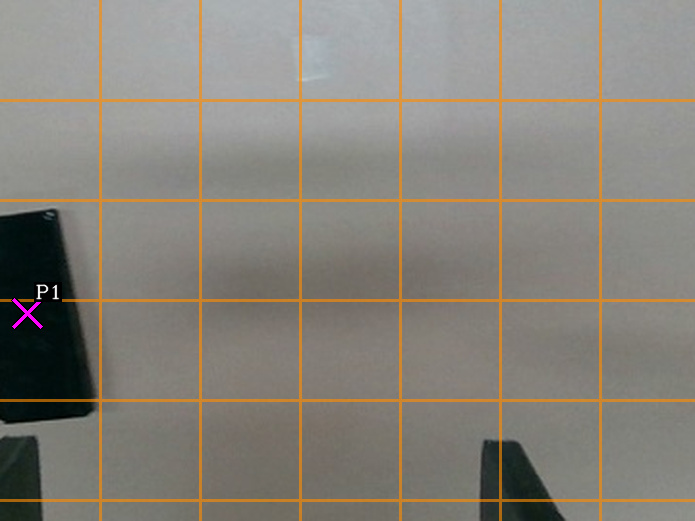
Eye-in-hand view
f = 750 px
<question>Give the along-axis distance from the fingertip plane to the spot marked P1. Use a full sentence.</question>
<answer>Along where the gripper points, the separation between its tips and the spot marked P1 is 37.8 centimetres.</answer>
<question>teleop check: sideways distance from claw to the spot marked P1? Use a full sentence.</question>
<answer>The side-to-side move that centers the gripper on the spot marked P1 is 19.7 centimetres left.</answer>
